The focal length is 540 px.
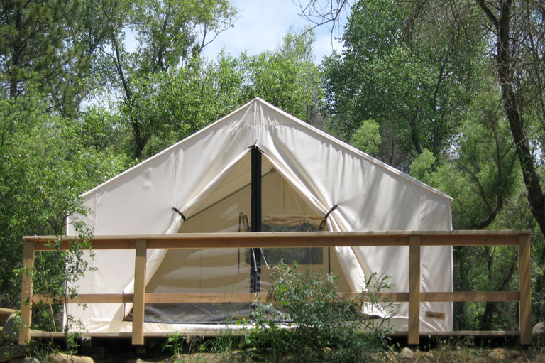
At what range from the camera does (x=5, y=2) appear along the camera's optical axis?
44.2 ft

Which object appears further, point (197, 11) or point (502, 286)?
point (197, 11)

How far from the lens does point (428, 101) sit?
19.8m

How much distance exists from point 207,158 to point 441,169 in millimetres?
8457

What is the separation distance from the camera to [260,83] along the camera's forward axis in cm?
1570

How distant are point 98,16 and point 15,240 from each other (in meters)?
11.7

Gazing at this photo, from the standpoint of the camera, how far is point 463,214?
34.1 feet

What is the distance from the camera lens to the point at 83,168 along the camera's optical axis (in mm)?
8953

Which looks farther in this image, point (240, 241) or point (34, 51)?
point (34, 51)

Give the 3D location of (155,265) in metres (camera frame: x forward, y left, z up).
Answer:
(4.87, 1.04, -0.75)

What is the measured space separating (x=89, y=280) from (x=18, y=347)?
3.20 ft

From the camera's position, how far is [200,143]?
516 centimetres

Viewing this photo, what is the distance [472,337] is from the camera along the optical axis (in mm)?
3920

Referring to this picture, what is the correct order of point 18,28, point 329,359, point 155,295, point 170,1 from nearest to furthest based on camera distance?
point 329,359, point 155,295, point 18,28, point 170,1

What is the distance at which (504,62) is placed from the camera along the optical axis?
482 centimetres

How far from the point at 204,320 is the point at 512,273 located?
7.01m

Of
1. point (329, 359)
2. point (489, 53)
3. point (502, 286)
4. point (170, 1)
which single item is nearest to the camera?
point (329, 359)

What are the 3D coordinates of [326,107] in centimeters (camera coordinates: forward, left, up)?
(2398, -236, 325)

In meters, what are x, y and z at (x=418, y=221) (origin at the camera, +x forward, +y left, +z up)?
(4.90, -1.31, -0.36)

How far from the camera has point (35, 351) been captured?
3961 millimetres

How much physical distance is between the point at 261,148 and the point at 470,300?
230 cm

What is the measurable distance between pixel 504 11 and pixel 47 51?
12.4 m

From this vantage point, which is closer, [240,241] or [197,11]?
[240,241]
